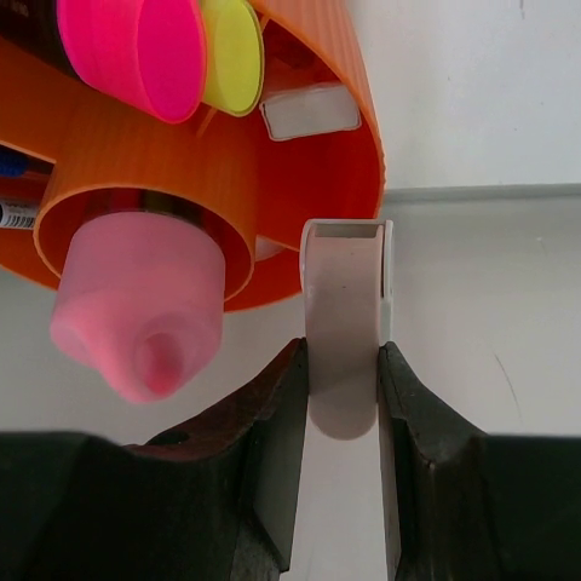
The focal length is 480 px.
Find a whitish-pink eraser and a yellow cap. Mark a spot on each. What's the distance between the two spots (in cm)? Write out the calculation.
Whitish-pink eraser: pixel (137, 314), depth ~ 11.1 cm
Yellow cap: pixel (234, 33), depth ~ 10.6 cm
Difference across the image ~ 6.8 cm
Depth difference = 11.1 - 10.6 = 0.5 cm
Total distance = sqrt(difference across the image**2 + depth difference**2) = sqrt(6.8**2 + 0.5**2) = 6.8 cm
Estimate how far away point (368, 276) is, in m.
0.13
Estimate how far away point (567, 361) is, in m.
0.30
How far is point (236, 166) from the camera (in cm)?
14.6
